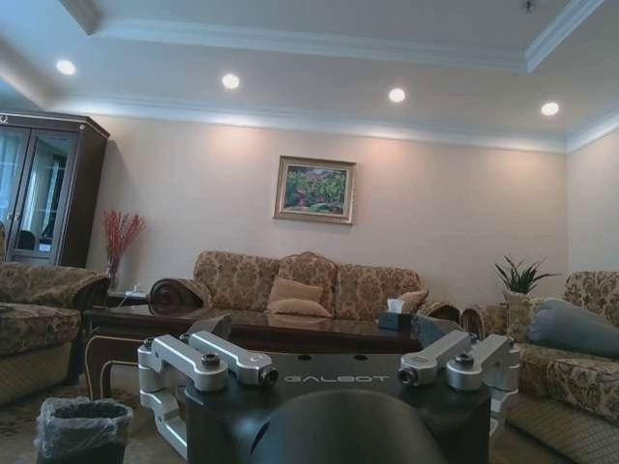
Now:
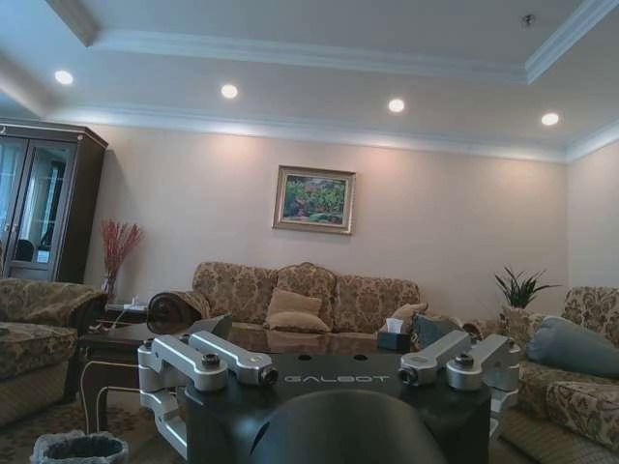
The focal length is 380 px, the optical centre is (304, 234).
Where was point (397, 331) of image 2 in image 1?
[399, 311]
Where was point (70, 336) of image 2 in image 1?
[73, 317]
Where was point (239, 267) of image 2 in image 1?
[240, 256]
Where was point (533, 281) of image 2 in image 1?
[533, 270]
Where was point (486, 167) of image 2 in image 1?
[487, 158]
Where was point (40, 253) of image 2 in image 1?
[41, 245]
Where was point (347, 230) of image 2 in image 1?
[348, 220]
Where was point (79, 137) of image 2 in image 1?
[81, 127]
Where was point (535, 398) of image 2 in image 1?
[535, 376]
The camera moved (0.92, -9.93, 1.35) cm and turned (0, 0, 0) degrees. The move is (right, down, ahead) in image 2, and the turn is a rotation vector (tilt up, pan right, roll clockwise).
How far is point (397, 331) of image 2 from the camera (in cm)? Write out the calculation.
Same point in image 1: (399, 311)
Lens distortion: small
Without the rotation = (399, 311) rotated by (0, 0, 0) degrees = (399, 311)
Parallax in y = 311 - 331 = -20 px
Pixels from centre = 311 - 234 = 77 px
Depth = (focal length * move down - pixels from centre * move ahead) / parallax = (380 * (-9.93) - 77 * 1.35) / (-20) = (-3773.4 - 103.95) / (-20) = -3877.35 / (-20) = 193.9 cm
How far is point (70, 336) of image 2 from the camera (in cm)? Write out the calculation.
Same point in image 1: (73, 317)
Lens distortion: small
Without the rotation = (73, 317) rotated by (0, 0, 0) degrees = (73, 317)
Parallax in y = 317 - 336 = -19 px
Pixels from centre = 317 - 234 = 83 px
Depth = (focal length * move down - pixels from centre * move ahead) / parallax = (380 * (-9.93) - 83 * 1.35) / (-19) = (-3773.4 - 112.05) / (-19) = -3885.45 / (-19) = 204.5 cm
